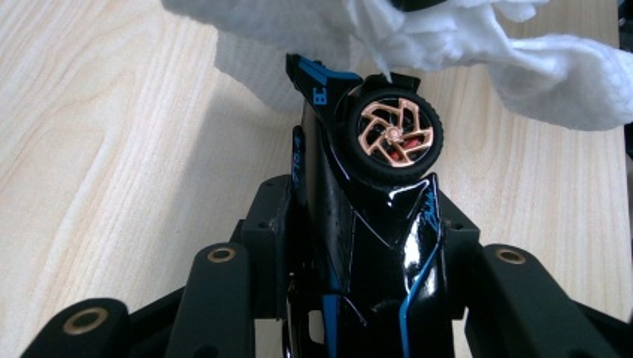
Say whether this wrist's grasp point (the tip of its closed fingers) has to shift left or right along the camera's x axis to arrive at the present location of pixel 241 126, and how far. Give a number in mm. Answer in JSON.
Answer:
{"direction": "left", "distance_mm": 43}

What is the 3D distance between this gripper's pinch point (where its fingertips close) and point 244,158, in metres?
0.050

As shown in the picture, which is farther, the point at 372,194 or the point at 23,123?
the point at 23,123

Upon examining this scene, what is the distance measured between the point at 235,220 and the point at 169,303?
6.4cm

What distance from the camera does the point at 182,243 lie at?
0.127 metres

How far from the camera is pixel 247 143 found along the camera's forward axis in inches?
5.52

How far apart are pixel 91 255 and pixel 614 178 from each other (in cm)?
22.3

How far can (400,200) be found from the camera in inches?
2.53

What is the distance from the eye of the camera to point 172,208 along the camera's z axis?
130mm

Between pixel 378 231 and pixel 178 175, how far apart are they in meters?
0.100

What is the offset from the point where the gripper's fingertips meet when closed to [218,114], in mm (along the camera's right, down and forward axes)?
(-53, -36, 30)

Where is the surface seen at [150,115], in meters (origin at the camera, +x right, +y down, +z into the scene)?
(-0.073, -0.028, 0.142)

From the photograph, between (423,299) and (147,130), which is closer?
(423,299)

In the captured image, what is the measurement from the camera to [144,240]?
126 mm

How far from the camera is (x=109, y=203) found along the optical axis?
130 mm

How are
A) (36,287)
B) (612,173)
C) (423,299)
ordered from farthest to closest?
(612,173) → (36,287) → (423,299)

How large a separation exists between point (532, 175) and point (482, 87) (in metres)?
0.047

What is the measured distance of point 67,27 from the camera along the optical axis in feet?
0.501

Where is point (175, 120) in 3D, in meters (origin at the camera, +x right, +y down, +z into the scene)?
(-0.062, -0.026, 0.142)

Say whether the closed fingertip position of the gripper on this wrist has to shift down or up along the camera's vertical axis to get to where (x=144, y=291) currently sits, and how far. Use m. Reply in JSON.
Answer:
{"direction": "down", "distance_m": 0.035}

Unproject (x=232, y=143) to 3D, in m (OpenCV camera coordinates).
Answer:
(-0.036, -0.015, 0.140)

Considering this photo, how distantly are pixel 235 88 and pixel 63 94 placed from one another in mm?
76

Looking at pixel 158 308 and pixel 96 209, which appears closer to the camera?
pixel 158 308

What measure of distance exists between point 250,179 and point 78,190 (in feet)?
0.228

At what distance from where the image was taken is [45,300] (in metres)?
0.118

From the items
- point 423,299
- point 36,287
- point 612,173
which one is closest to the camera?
point 423,299

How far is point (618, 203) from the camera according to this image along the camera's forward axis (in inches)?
5.55
